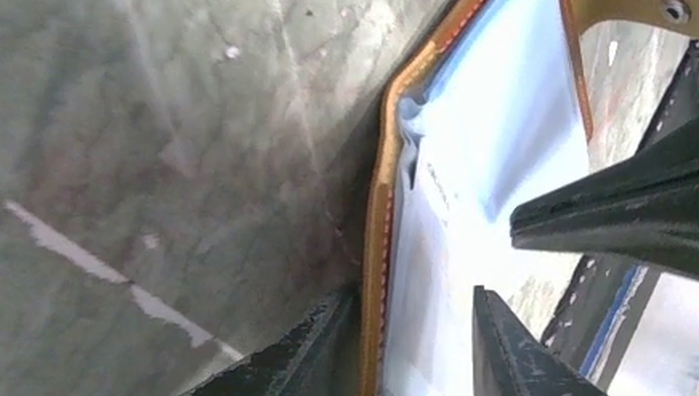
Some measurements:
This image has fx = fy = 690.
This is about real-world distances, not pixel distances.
Euclidean distance the spot at pixel (579, 93) to the spot at pixel (234, 61): 15.1 centimetres
line length the spot at pixel (47, 74) to the spot at pixel (48, 332): 4.1 centimetres
measured depth of the spot at pixel (369, 76): 15.8 centimetres
